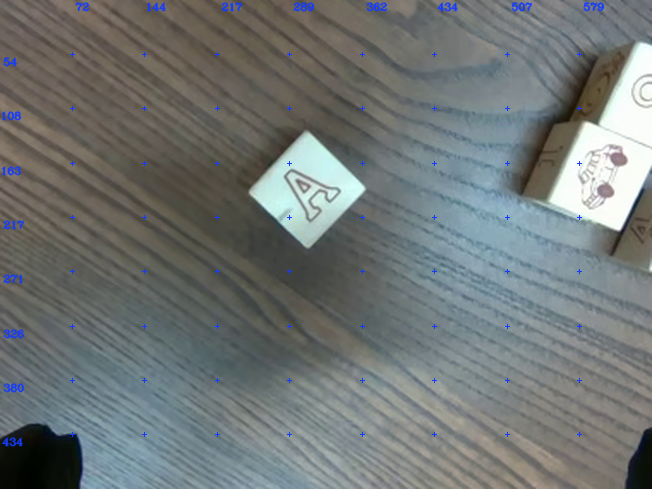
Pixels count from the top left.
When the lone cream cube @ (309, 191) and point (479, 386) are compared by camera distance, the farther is point (479, 386).
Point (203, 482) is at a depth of 244 millimeters.
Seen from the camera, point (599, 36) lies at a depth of 215 millimeters.
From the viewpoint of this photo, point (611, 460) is 241 millimeters away.
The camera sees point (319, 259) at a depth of 228 millimeters.
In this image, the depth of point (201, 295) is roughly 231 millimeters.
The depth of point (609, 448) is 240 millimeters.
